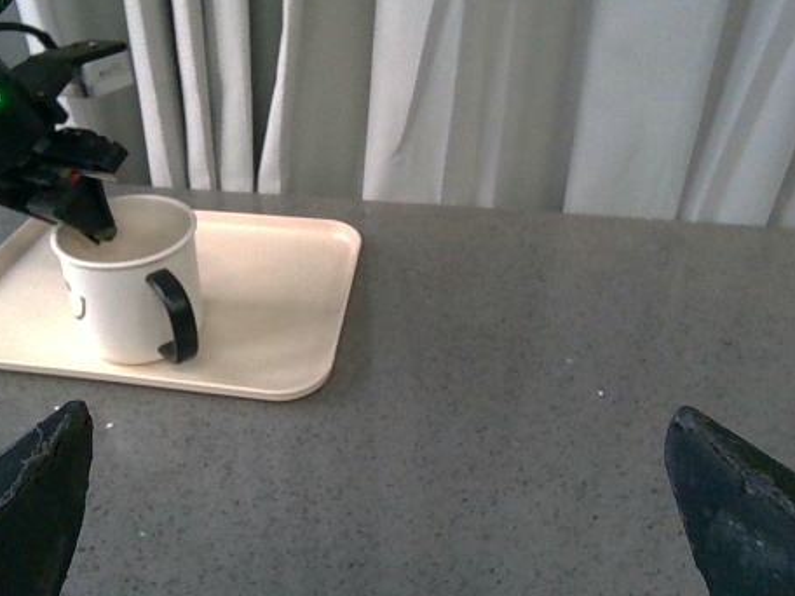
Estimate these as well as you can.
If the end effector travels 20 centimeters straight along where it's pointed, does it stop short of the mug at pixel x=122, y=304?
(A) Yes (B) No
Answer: (A) Yes
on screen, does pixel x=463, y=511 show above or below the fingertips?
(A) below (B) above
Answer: (A) below
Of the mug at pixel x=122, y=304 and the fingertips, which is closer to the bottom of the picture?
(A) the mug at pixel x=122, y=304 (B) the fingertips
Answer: (B) the fingertips
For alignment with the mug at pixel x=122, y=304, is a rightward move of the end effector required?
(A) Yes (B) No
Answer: (B) No
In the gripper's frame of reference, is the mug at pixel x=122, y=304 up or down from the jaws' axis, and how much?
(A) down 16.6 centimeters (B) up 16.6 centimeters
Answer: (A) down 16.6 centimeters
